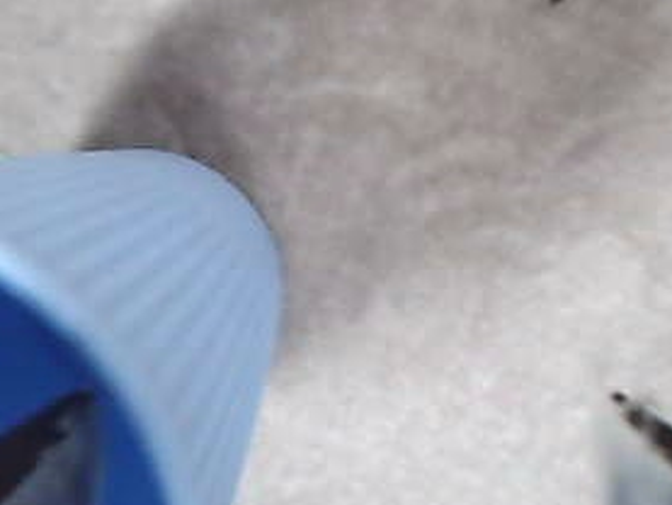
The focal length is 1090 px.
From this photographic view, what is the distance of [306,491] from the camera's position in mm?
231

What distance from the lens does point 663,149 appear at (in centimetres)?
20.2

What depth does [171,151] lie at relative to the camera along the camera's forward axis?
0.711 ft

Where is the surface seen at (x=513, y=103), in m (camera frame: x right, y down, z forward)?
(0.033, -0.028, 0.204)

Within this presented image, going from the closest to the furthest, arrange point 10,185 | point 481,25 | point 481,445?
point 10,185 → point 481,25 → point 481,445

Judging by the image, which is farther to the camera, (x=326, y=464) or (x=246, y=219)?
(x=326, y=464)

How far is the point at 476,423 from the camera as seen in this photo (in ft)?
0.725

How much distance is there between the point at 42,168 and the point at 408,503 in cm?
11.1

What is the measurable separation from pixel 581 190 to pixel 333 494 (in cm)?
8.1

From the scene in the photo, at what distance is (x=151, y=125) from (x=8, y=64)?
0.031 m

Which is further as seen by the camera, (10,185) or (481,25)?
(481,25)

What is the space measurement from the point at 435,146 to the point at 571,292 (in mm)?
39

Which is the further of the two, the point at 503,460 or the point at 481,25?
the point at 503,460

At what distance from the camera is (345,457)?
227mm

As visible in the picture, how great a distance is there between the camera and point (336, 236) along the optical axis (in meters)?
0.216

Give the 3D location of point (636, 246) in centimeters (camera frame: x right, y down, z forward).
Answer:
(5.7, -0.1, 20.7)

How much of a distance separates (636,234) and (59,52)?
0.117 m

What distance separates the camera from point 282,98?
21.0cm

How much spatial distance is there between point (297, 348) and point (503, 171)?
0.181 feet

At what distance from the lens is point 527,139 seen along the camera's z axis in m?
0.205

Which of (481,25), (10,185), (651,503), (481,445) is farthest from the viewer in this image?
(481,445)

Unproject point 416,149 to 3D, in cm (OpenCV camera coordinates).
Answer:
(1.5, -2.0, 20.9)

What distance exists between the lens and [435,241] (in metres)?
0.213
